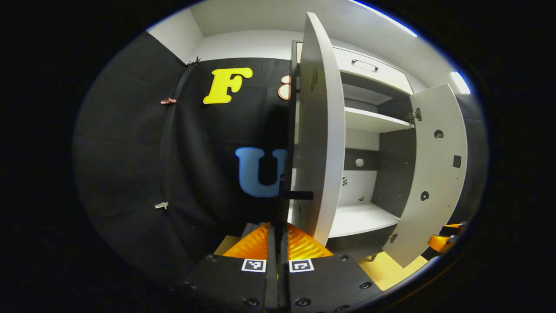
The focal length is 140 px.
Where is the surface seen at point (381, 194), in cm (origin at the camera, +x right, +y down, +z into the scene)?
(53.3, 20.4, 53.5)

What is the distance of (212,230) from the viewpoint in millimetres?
720

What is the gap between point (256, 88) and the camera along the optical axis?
0.675 meters

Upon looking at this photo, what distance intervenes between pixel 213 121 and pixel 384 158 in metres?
0.923

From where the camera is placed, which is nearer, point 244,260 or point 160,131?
point 244,260

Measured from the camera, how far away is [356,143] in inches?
23.56

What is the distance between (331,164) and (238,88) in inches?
30.26

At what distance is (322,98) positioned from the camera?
0.106 metres

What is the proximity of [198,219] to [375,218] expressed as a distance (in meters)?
0.985

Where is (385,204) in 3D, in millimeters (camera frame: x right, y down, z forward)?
(533, 256, 491)

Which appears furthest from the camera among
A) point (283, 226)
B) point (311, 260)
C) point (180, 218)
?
point (180, 218)

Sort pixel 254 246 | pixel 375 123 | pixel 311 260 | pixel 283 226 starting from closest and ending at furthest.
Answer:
pixel 311 260 < pixel 254 246 < pixel 283 226 < pixel 375 123

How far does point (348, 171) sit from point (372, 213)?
0.274 m

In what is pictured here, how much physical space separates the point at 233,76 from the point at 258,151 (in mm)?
537

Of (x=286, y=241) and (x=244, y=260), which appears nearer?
(x=244, y=260)

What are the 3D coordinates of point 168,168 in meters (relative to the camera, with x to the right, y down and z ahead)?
(-0.651, 0.071, 0.656)

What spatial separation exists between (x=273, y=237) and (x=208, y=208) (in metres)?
0.771

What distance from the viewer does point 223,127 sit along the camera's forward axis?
0.683 metres

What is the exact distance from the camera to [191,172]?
0.686 meters

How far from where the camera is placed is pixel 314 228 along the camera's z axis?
0.107 meters

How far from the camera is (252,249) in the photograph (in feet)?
0.261

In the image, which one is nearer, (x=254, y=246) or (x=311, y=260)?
(x=311, y=260)

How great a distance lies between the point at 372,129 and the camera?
513mm
